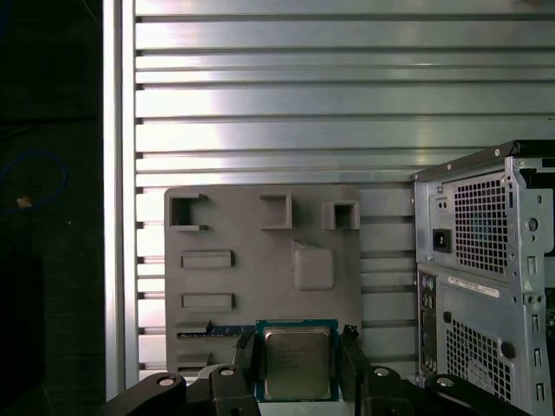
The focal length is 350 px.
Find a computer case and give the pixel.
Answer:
(486, 287)

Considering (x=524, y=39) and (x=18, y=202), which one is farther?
(x=18, y=202)

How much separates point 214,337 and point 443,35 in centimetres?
43.9

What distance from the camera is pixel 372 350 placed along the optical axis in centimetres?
39.3

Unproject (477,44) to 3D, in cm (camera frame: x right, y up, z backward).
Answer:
(23.8, 19.9, -40.2)

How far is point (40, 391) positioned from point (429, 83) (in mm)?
1528

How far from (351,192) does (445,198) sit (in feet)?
0.318

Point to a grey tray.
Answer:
(261, 287)

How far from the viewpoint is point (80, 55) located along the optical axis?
1.240m

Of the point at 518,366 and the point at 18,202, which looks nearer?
the point at 518,366

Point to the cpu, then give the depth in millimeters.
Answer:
(297, 372), 155 millimeters

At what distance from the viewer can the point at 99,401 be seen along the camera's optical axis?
48.25 inches

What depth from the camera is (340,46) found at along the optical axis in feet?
1.312

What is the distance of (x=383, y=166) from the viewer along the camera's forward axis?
39.8 cm

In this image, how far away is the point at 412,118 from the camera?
40.0 centimetres

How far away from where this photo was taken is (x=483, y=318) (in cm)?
26.6

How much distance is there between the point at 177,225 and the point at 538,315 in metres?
0.311

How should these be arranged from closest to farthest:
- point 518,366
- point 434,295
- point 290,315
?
point 518,366, point 434,295, point 290,315

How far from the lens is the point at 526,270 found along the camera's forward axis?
22.4cm

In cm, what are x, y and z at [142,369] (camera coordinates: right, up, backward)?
(-15.2, -17.9, -38.8)
